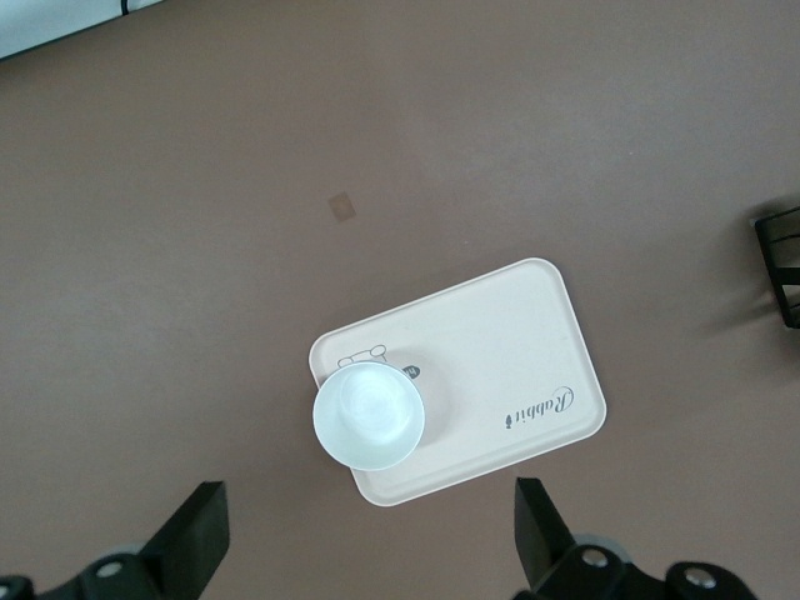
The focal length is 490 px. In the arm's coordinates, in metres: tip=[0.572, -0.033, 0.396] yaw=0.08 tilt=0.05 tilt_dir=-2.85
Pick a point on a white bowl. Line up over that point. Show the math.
White bowl: pixel (368, 405)
Going straight down, the gripper lands at: (410, 325)
Error right in the image ~ -0.049 m
Error up in the image ~ -0.088 m
Image right, in the arm's axes = (cos(yaw), sin(yaw)) = (cos(0.08), sin(0.08)) = (0.997, 0.080)
Image up, in the arm's axes = (-sin(yaw), cos(yaw)) = (-0.080, 0.997)
Move = error right * image right + error up * image up = -0.049 * (0.997, 0.080) + (-0.088) * (-0.080, 0.997) = (-0.042, -0.092) m
New position = tip + move = (0.572, -0.033) + (-0.042, -0.092) = (0.530, -0.125) m
Length of the move = sqrt((-0.042)**2 + (-0.092)**2) = 0.101 m
Already lined up (within 0.02 m)? 0.101 >= 0.02, so no
